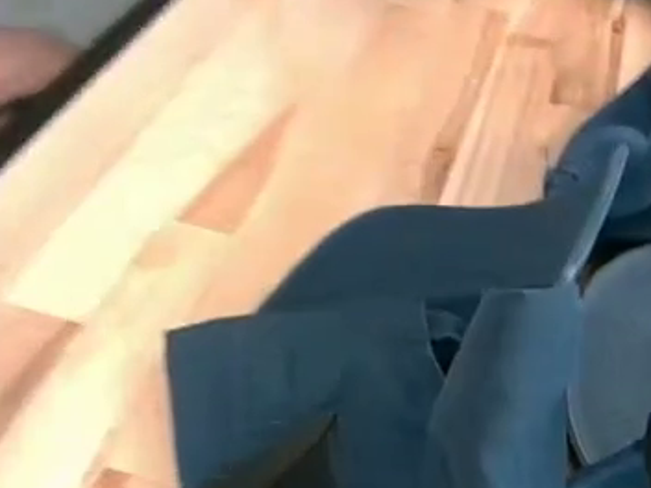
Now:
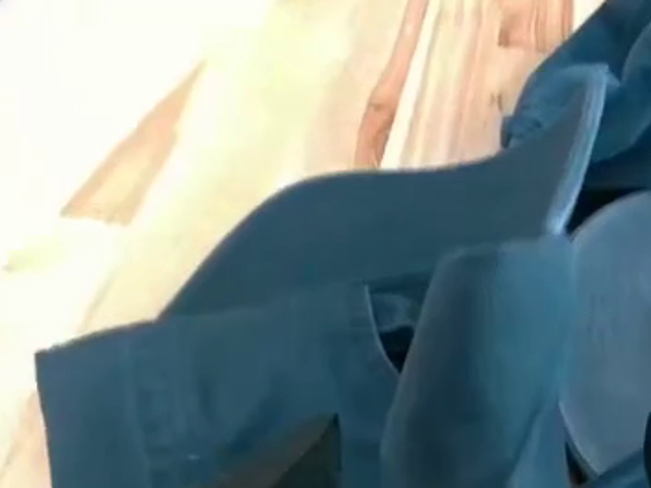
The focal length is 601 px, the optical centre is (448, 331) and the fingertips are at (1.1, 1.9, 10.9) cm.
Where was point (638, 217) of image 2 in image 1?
[650, 264]
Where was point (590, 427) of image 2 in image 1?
[593, 432]
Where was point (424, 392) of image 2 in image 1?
[464, 387]
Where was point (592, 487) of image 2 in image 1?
[584, 474]
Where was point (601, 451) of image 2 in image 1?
[597, 446]
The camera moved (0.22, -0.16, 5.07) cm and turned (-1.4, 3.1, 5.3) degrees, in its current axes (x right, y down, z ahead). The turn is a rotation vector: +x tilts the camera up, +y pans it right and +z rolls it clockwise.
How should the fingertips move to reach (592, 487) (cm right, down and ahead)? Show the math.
In image 1: (584, 474)
Lens distortion: small
Without the rotation = (584, 474) rotated by (1.4, -3.1, -5.3) degrees = (561, 446)
Parallax in y = 446 - 487 = -41 px
Pixels from centre = 446 - 331 = 115 px
Depth = (focal length · move down - pixels from centre · move ahead) / parallax = (601 · (-0.16) - 115 · 5.07) / (-41) = (-96.16 - 583.05) / (-41) = -679.21 / (-41) = 16.6 cm
Right of the camera = (x - centre x) · depth / focal length = (592 - 448) · 16.6 / 601 = 4.0 cm
Down from the camera = (y - centre y) · depth / focal length = (487 - 331) · 16.6 / 601 = 4.3 cm
Offset = (right, down, depth) - fingertips = (4.0, 4.3, 16.6) - (1.1, 1.9, 10.9) = (2.9, 2.4, 5.7) cm
Between the fingers? no
